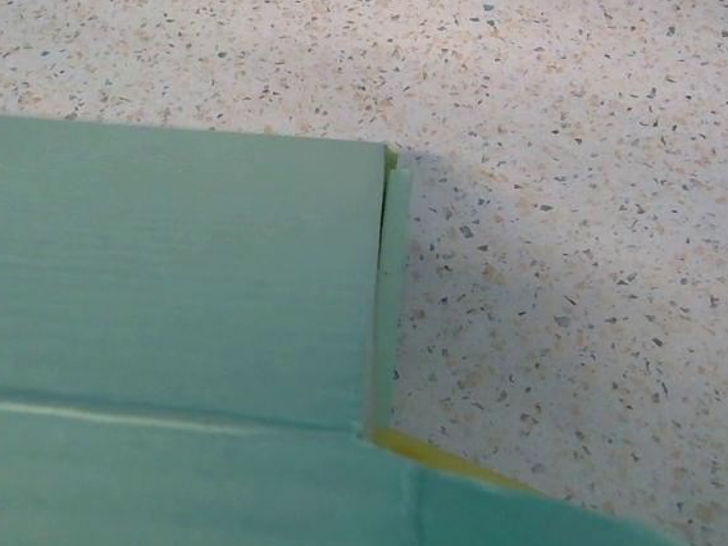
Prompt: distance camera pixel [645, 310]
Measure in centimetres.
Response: Roughly 15.1 centimetres

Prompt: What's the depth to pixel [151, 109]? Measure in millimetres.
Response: Roughly 188 millimetres

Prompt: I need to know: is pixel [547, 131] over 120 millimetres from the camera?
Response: Yes

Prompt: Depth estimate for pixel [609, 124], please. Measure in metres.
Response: Roughly 0.179 metres

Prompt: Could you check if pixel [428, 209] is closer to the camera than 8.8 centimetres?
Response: No

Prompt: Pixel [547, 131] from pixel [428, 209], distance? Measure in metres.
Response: Roughly 0.054 metres

